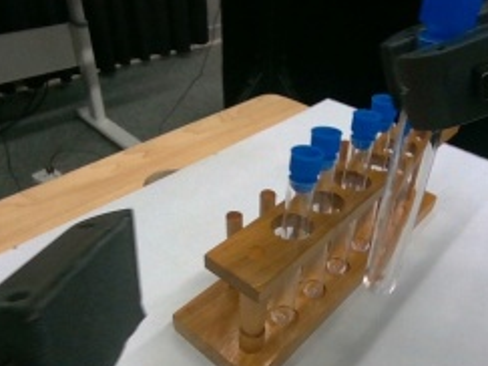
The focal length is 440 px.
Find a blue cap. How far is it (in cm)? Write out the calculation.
Pixel: (452, 3)
Edges: (420, 10), (476, 17)
Size in pixels = sqrt((476 - 420)^2 + (17 - 10)^2) = 56 px
Actual size ≈ 1.6 cm
Depth = focal length * actual size / size in pixels = 440 * 1.6 / 56 = 12.6 cm
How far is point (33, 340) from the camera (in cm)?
6.7
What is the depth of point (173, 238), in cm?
34.3
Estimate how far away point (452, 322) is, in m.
0.292
